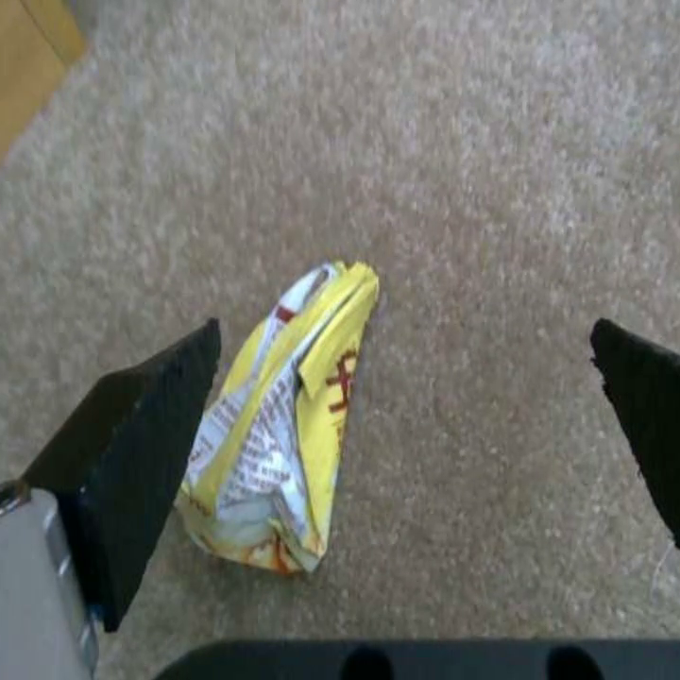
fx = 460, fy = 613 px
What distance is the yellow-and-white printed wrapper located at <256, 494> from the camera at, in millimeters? 156 mm
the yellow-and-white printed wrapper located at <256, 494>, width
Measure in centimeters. 4.9 cm
